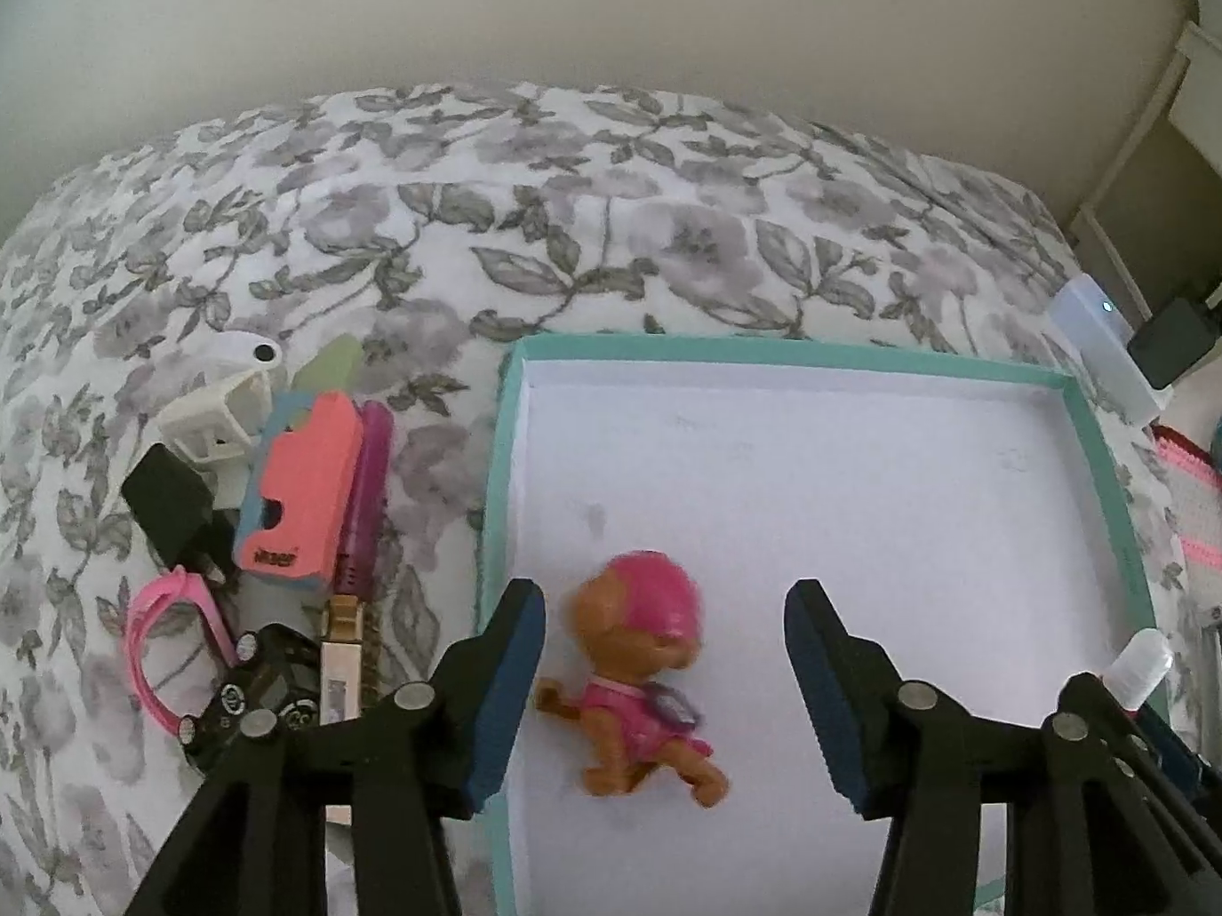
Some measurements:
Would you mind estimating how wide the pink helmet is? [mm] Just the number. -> 21
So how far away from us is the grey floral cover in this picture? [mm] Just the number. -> 267
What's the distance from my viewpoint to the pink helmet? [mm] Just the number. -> 149
